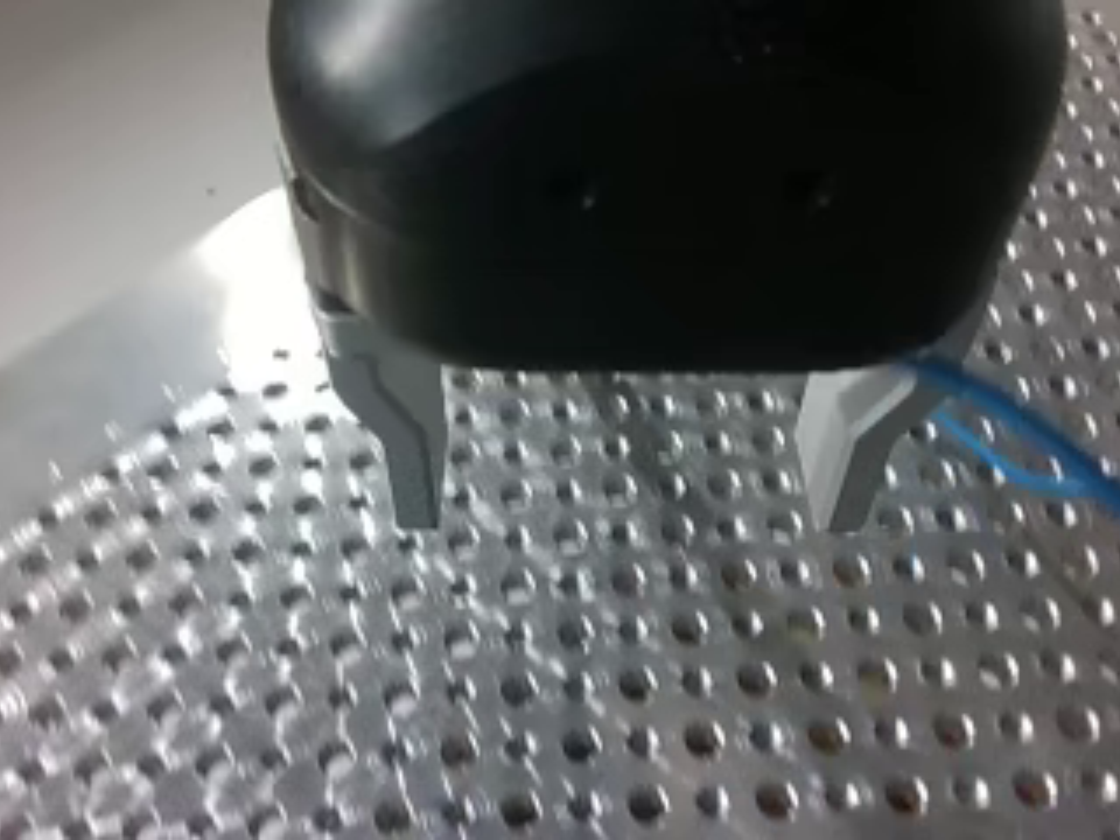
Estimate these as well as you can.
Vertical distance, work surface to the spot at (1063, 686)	0mm
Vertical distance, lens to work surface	239mm
